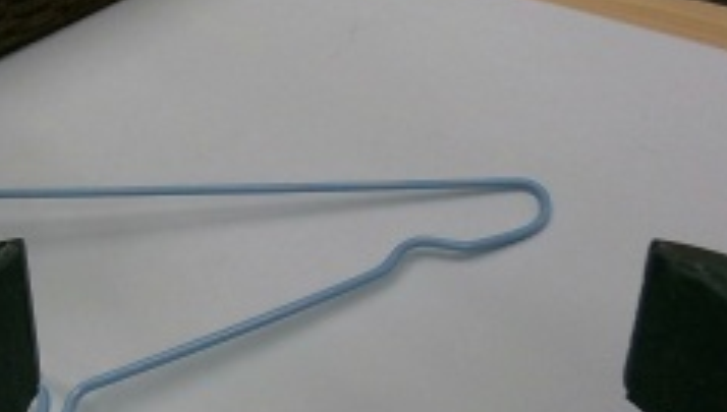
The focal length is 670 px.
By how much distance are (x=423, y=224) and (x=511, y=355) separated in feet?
0.237

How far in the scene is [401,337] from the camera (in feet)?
0.811

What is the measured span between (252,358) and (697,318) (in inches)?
6.98

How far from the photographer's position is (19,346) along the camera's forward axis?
8.0 centimetres

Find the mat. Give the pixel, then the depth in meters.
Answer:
(478, 74), 0.378 meters

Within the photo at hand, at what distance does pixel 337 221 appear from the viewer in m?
0.293

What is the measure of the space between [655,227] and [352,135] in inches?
5.55

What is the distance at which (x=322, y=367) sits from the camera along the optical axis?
237 mm

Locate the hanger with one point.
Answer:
[270,312]

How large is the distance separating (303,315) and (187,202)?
0.087m

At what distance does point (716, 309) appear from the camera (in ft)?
0.279

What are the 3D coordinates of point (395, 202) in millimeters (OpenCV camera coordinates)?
(13, -1, 302)

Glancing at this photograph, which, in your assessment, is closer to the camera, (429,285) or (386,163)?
(429,285)

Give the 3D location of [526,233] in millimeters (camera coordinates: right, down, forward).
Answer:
(66, 12, 287)

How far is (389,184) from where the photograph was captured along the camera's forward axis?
1.014ft

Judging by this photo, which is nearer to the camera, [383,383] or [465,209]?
[383,383]

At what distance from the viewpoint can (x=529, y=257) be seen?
0.277 meters

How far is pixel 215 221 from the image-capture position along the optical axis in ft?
0.961

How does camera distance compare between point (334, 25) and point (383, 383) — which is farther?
point (334, 25)
